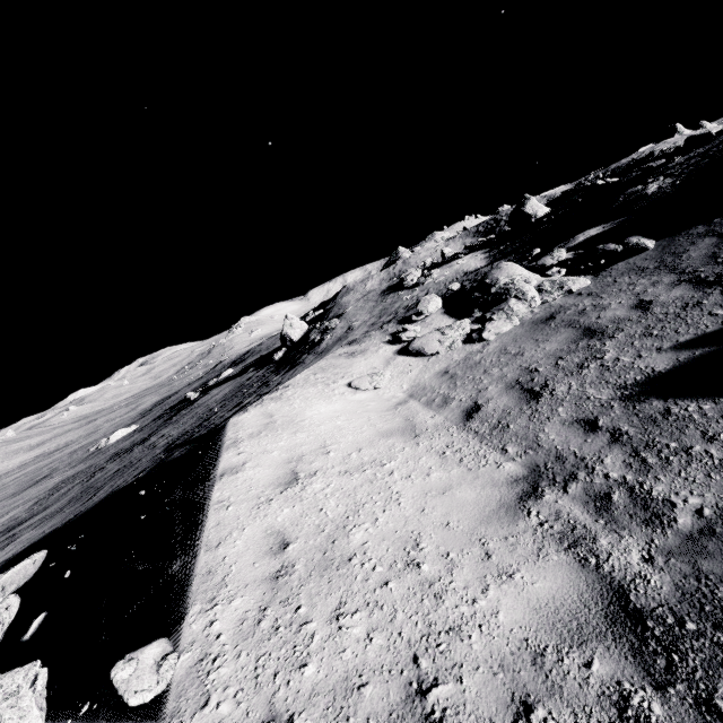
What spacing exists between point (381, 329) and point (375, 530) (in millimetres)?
8883

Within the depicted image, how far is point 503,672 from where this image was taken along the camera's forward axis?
2338 mm

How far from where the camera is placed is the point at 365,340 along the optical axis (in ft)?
39.2

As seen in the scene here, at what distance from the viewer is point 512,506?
3.94 m

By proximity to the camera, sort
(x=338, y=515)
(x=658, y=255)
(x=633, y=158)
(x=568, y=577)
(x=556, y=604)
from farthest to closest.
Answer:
1. (x=633, y=158)
2. (x=658, y=255)
3. (x=338, y=515)
4. (x=568, y=577)
5. (x=556, y=604)

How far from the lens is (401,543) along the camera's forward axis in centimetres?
370

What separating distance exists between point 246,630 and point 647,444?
14.8 ft

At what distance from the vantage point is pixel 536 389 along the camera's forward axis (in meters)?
6.20

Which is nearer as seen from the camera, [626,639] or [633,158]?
[626,639]

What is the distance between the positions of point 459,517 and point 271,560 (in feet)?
6.70

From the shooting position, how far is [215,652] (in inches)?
113

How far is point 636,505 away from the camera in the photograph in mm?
3488

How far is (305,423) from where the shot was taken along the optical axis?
7.38m

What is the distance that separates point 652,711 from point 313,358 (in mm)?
29400

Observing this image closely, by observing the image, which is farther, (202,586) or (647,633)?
(202,586)

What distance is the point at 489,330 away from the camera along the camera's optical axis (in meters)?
9.45

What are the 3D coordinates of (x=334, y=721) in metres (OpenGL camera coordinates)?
(-0.17, -2.25, -2.26)

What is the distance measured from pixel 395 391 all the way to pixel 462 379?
67.0 inches

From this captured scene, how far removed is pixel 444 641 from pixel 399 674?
0.40 meters

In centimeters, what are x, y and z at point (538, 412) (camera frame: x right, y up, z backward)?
(272, -79, -556)

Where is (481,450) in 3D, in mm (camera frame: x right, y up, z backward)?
(1763, -1299, -5297)

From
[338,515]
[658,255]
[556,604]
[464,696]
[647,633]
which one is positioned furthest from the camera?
[658,255]

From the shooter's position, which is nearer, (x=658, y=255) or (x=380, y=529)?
(x=380, y=529)
